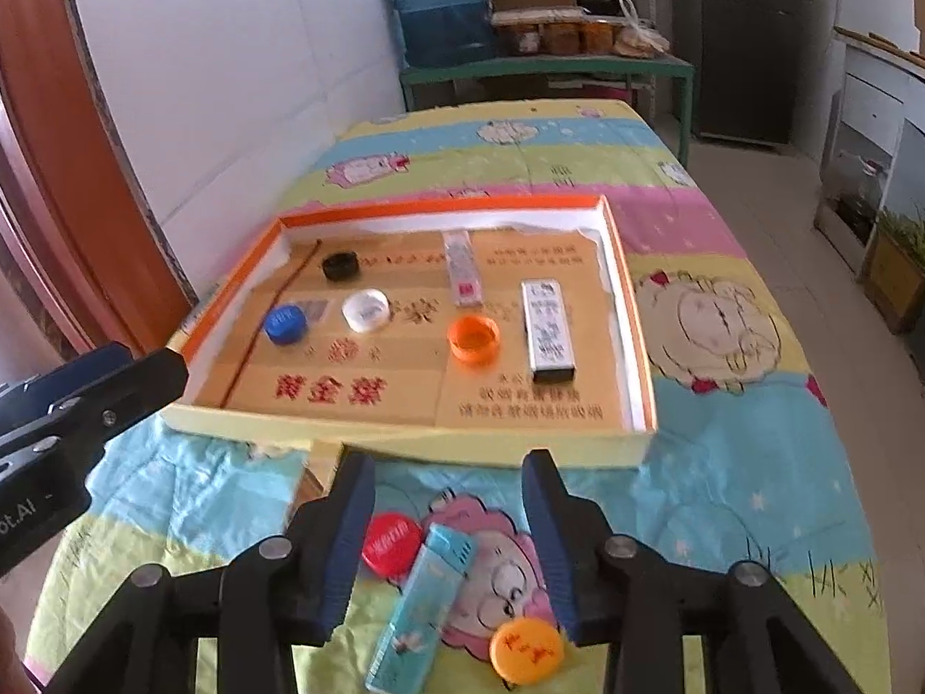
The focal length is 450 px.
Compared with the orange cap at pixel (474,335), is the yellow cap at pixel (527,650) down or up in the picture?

down

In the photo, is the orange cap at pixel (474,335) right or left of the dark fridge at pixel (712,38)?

left

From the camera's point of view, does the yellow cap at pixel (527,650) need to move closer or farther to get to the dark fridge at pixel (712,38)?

farther

